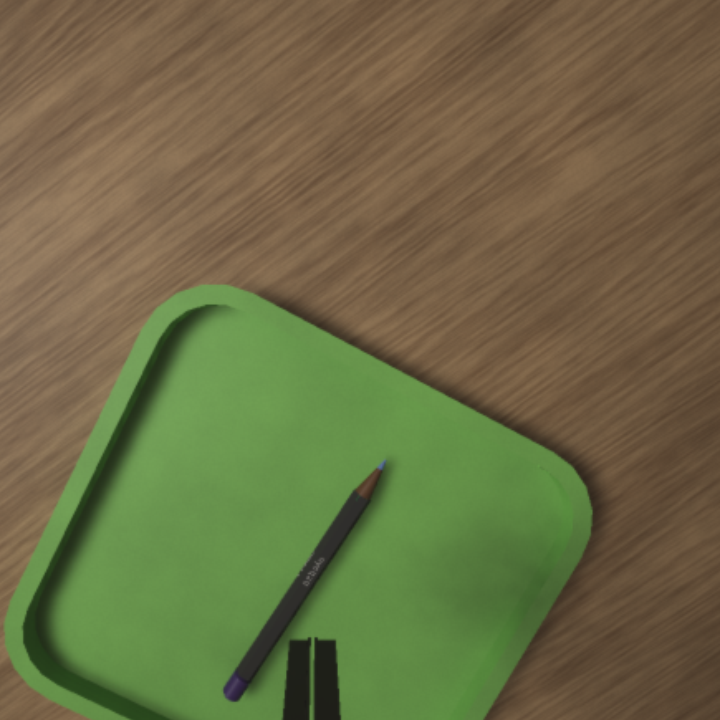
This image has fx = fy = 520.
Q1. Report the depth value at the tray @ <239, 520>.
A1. About 18.2 cm

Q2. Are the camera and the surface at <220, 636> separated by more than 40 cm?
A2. No

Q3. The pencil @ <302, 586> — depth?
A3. About 17.8 cm

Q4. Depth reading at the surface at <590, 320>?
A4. About 19.0 cm

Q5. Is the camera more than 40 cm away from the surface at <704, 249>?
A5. No

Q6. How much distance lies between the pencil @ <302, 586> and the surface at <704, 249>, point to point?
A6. About 18.3 cm

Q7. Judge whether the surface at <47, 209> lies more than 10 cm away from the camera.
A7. Yes

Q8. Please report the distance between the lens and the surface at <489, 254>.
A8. About 18.7 cm

